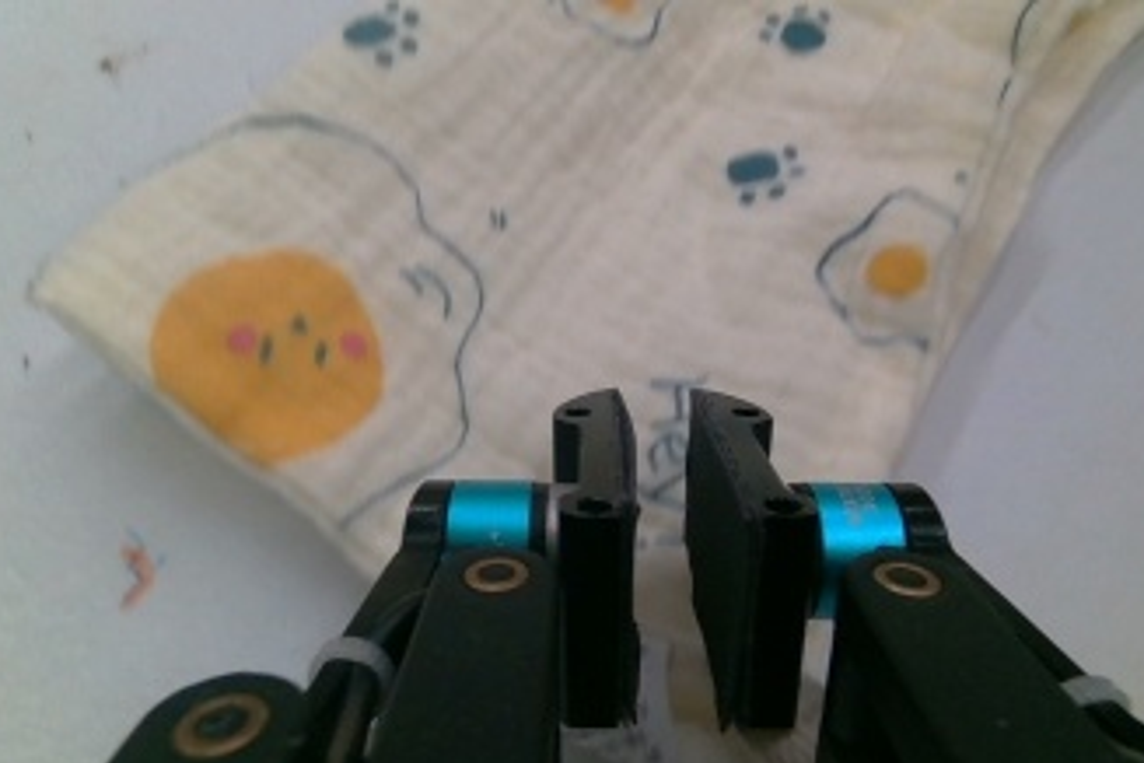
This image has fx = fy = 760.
When the orange-yellow blob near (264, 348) is dragged toward the photo's centre, which side of it leads, right or left?
Answer:
Right
Turned upside down by a half turn, would the image show the orange-yellow blob in its right half?
Answer:
Yes
